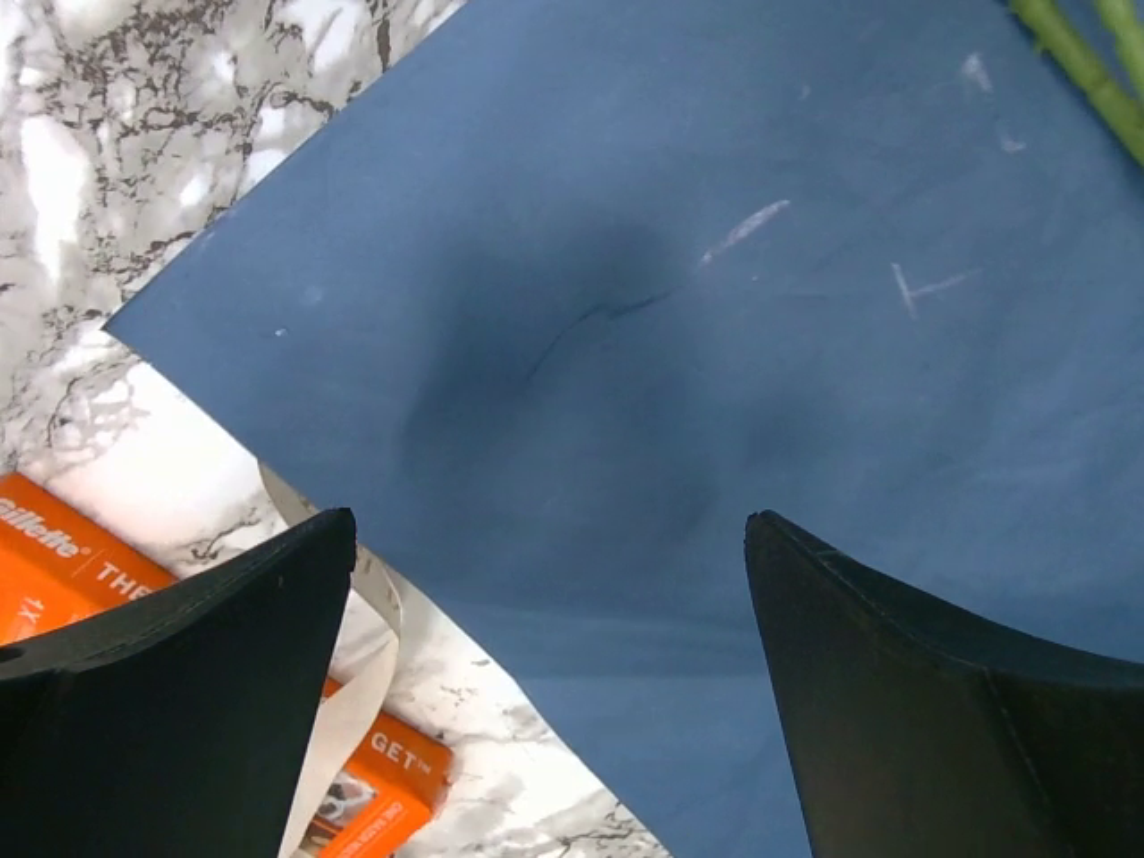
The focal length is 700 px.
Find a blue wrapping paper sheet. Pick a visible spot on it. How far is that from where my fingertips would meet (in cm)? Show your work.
Where the fingertips would meet: pixel (546, 526), depth ≈ 14.9 cm
Blue wrapping paper sheet: pixel (633, 276), depth ≈ 16.3 cm
Forward = object depth - fingertip depth = 16.3 - 14.9 = 1.4 cm
Right of the fingertips ≈ 2.0 cm
Down from the fingertips ≈ -5.6 cm
Total distance = √(forward² + right² + down²) = √(1.4² + 2.0² + (-5.6)²) = 6.1 cm
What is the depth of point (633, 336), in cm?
16.9
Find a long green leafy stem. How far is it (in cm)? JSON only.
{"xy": [1085, 63], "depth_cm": 13.1}
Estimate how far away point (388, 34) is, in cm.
15.0
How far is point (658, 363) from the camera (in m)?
0.171
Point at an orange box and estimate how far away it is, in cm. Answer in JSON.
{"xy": [65, 571], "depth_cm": 21.0}
